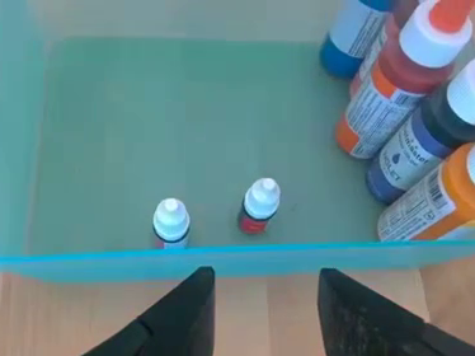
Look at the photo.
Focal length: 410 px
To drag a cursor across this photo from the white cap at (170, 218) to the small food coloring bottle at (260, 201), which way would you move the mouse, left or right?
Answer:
right
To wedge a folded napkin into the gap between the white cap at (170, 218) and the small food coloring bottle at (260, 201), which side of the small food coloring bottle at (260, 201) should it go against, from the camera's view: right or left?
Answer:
left
